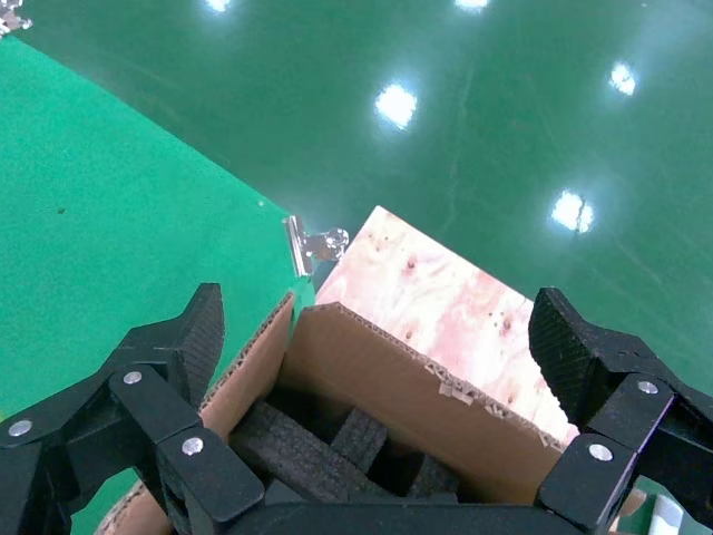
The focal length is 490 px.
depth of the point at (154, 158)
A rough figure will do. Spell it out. fifty-four centimetres
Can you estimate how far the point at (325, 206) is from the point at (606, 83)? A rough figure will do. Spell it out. forty-seven centimetres
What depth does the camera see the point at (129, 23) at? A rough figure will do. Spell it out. sixty-one centimetres
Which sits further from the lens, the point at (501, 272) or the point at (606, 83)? the point at (606, 83)
